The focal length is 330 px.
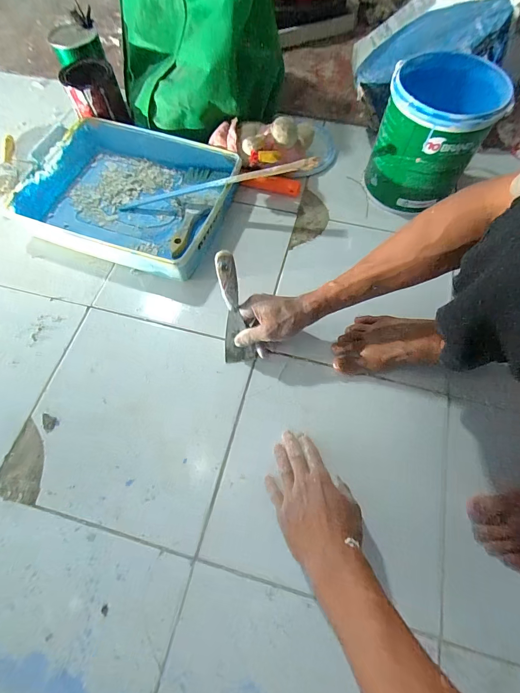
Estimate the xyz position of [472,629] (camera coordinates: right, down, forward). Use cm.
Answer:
(25.1, 33.5, 39.2)

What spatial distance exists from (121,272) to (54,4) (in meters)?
1.162

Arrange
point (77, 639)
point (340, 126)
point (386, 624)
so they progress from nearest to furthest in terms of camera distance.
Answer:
point (386, 624) → point (77, 639) → point (340, 126)

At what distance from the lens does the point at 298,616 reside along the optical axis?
1.286 feet

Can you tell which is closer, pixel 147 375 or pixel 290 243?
pixel 147 375

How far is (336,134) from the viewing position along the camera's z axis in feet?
2.350

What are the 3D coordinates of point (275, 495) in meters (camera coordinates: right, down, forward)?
(0.019, 0.184, 0.405)

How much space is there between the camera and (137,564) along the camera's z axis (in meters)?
0.412

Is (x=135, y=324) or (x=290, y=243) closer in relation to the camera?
(x=135, y=324)

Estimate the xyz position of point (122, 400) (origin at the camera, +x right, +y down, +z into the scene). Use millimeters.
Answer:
(-211, 82, 499)

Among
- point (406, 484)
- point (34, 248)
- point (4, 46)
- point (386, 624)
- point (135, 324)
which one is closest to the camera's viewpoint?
point (386, 624)

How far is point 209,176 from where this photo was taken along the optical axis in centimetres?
65.7

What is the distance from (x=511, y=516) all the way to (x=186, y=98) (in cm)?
82.6

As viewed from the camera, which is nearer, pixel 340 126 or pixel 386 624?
pixel 386 624

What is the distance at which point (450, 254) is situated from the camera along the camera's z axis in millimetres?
370

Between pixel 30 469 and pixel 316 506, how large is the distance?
1.300 feet

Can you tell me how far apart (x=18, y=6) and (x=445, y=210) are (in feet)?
4.974

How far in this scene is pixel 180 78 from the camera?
1.915 ft

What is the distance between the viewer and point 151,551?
0.418 meters

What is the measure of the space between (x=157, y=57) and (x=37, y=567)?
35.66 inches

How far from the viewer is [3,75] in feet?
2.737

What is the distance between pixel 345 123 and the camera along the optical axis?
28.56 inches

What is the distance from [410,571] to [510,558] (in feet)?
0.400
